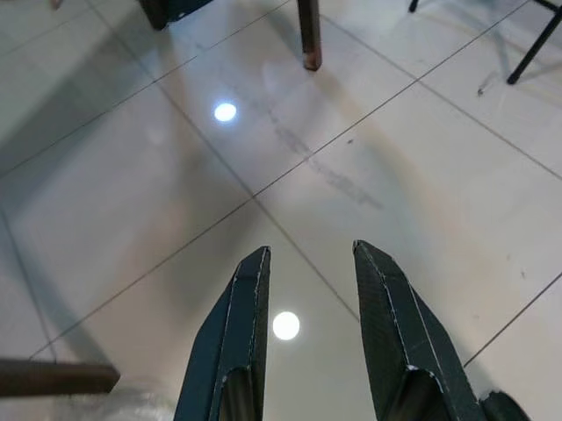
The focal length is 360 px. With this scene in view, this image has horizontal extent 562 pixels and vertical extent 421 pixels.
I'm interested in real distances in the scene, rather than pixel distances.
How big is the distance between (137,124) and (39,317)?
54.6cm

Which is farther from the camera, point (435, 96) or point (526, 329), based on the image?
point (435, 96)

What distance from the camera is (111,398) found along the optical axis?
26.52 inches

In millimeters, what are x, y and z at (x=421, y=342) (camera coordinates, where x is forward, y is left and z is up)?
(70, -27, -26)

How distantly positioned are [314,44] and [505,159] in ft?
1.815

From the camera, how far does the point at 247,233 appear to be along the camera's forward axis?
821 mm

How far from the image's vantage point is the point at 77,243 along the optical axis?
2.829 feet

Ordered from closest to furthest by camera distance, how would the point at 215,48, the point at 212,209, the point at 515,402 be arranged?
1. the point at 515,402
2. the point at 212,209
3. the point at 215,48

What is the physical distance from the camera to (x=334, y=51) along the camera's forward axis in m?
1.043

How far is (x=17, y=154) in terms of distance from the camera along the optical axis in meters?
1.007

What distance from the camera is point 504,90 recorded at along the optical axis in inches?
35.28

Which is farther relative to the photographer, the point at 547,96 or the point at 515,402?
the point at 547,96

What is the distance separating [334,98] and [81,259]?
0.752 m

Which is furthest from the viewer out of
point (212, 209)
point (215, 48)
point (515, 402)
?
point (215, 48)

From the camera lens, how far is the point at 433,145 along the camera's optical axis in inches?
33.82

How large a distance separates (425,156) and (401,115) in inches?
5.22

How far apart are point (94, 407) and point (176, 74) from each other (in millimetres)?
890

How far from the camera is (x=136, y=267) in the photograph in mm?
822

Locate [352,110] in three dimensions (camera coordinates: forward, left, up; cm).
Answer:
(93.4, -17.9, 26.5)

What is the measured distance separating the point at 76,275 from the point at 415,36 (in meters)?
1.101

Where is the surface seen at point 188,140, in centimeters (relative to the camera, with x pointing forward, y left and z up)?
(95.9, 25.6, 18.9)

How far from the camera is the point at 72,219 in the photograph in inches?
34.99

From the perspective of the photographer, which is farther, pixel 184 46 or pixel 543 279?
pixel 184 46
